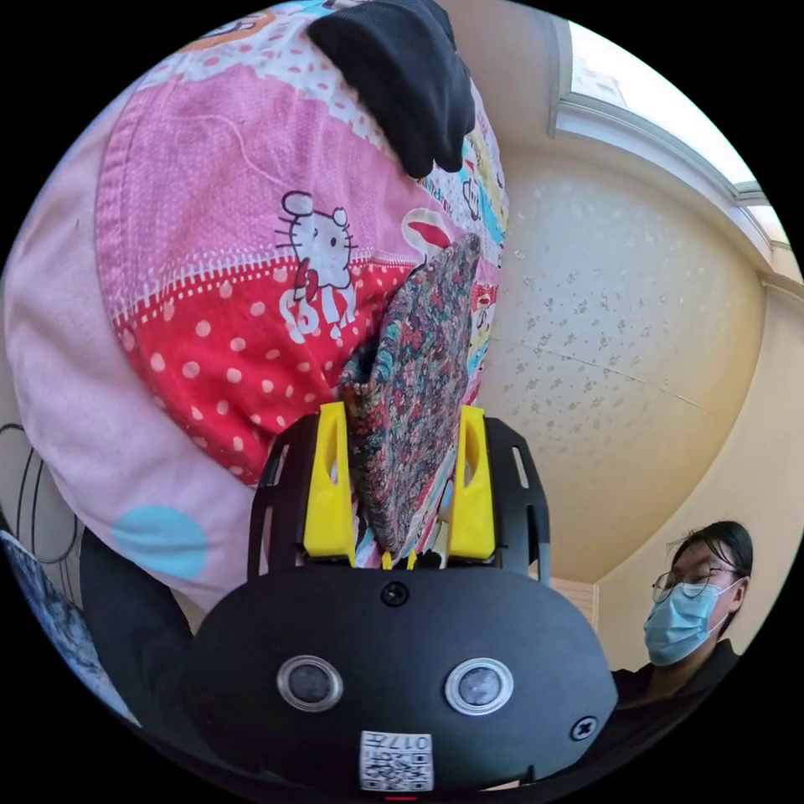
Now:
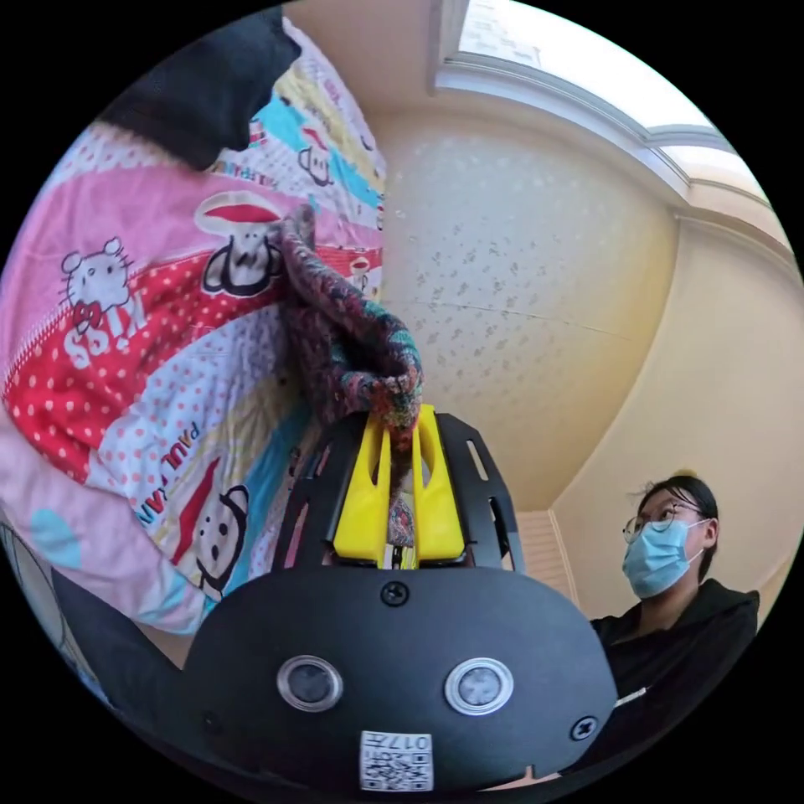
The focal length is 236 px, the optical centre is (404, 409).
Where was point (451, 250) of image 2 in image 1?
[564, 299]
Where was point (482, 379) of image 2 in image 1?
[571, 434]
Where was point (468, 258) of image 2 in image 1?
[579, 309]
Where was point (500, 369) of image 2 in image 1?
[590, 427]
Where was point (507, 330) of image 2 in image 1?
[605, 388]
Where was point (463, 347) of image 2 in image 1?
[560, 398]
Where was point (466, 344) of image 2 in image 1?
[563, 396]
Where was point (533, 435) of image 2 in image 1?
[606, 502]
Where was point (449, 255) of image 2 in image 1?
[561, 303]
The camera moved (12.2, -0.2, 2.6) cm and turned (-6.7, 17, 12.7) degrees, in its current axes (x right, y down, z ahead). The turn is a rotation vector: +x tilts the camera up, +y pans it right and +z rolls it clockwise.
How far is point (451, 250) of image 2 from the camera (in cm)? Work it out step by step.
Match in image 1: (564, 299)
Lens distortion: too large to triangulate
Depth: about 109.3 cm
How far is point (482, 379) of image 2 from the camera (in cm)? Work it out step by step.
Match in image 1: (571, 434)
Lens distortion: too large to triangulate
Depth: about 158.1 cm
